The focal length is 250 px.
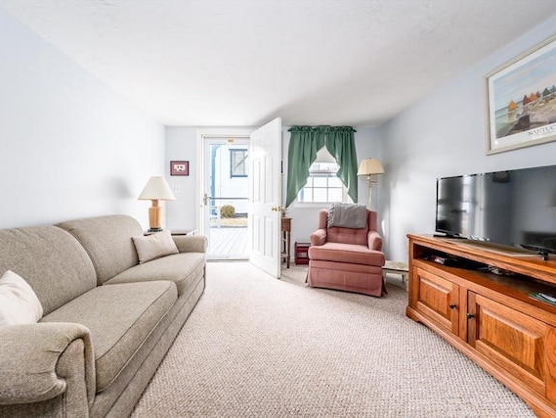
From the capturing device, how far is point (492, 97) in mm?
2045

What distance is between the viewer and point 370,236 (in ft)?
9.79

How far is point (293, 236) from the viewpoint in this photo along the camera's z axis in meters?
4.17

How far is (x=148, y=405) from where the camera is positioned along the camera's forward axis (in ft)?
4.07

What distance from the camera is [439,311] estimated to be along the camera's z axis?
74.1 inches

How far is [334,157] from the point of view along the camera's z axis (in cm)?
405

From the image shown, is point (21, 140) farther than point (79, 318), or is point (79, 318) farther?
point (21, 140)

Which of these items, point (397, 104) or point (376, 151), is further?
point (376, 151)

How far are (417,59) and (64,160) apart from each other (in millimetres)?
3058

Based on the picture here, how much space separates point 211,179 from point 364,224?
2.81 metres

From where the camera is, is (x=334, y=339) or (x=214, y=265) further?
(x=214, y=265)

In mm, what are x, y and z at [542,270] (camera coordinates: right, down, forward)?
(1263, 294, 1219)

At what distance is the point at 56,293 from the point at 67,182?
43.1 inches

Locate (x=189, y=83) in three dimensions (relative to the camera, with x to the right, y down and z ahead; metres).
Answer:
(-0.91, -1.27, 2.48)

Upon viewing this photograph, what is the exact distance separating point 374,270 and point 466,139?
5.02 ft

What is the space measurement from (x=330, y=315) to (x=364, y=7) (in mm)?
2306

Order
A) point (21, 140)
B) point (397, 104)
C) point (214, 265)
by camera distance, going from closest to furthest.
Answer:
point (21, 140) < point (397, 104) < point (214, 265)

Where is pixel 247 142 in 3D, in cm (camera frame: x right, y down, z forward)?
(-53, -114, 423)

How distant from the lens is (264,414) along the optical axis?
1211 mm

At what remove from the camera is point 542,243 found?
1.43m

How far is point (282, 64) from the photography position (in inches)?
84.5

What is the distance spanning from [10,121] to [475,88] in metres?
3.58

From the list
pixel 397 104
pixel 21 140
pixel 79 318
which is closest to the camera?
pixel 79 318
